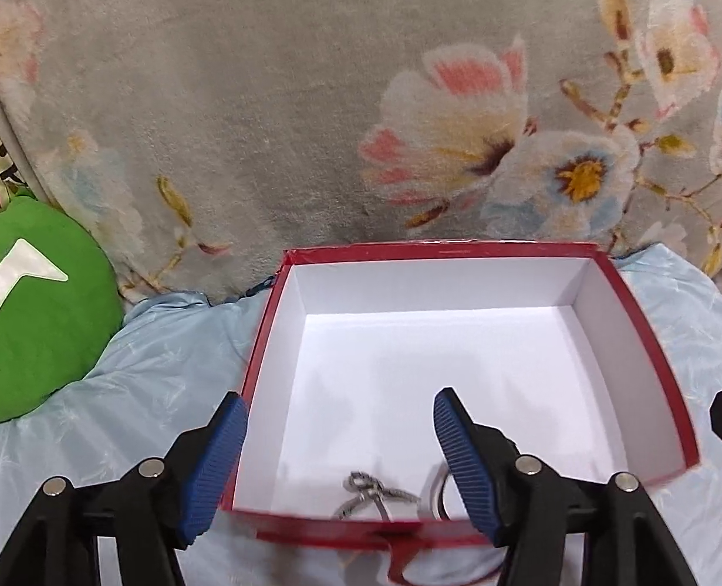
> Find the distance between pixel <248, 388> and the camera.
Around 9.4 inches.
> Is the distance from the camera to pixel <533, 151> smaller than the distance from the camera to pixel <91, 348>?
Yes.
> What distance is pixel <373, 424> from the camera at?
Around 11.7 inches.
> Identify the one closer to the camera: pixel <614, 193> or pixel <144, 480>.
Pixel <144, 480>.
> the depth at pixel <36, 246>?
Around 13.4 inches.
> Estimate the real-world distance between pixel <36, 246> and pixel <373, 424>.
Around 19.2 inches.
